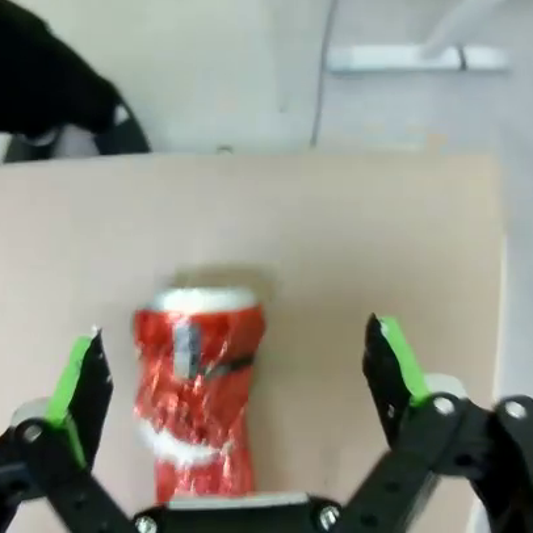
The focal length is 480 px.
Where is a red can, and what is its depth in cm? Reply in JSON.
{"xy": [197, 335], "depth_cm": 17.2}
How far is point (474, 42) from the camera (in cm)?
105.5
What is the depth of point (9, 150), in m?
1.151
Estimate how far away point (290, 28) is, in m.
1.090
